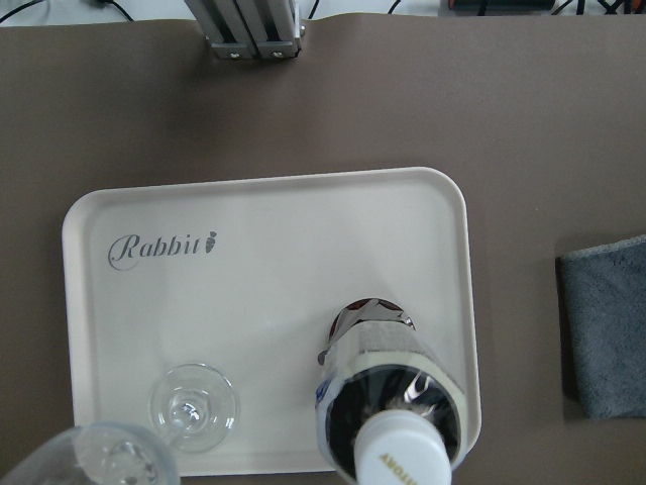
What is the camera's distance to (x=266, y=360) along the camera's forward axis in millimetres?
359

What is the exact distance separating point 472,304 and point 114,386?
0.933 ft

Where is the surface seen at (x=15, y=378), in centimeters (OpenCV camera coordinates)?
(-24.6, 11.0, 37.1)

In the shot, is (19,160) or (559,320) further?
(19,160)

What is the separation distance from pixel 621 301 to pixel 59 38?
47.6 cm

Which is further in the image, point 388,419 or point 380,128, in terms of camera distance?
point 380,128

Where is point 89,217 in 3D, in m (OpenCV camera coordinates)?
(-0.185, -0.018, 0.367)

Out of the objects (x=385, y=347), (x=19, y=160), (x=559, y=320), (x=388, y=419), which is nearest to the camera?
(x=388, y=419)

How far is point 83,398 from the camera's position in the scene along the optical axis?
361mm

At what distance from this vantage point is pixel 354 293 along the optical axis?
35.7 centimetres

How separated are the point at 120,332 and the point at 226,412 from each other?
10.4 centimetres

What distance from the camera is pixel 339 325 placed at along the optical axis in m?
0.322

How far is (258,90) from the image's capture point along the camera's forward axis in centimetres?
36.4

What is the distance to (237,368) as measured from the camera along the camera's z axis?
1.182 feet

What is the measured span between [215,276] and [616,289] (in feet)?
0.973

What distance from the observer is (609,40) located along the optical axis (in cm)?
35.0

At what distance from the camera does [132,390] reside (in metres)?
0.364

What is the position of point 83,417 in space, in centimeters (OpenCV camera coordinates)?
(-18.7, 13.7, 36.2)

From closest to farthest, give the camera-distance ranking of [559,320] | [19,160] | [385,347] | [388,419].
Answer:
[388,419]
[385,347]
[559,320]
[19,160]

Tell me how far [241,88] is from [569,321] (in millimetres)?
304

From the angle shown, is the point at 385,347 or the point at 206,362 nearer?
the point at 385,347

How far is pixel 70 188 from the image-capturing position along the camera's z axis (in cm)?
37.1

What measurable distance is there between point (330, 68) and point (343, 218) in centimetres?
11.7
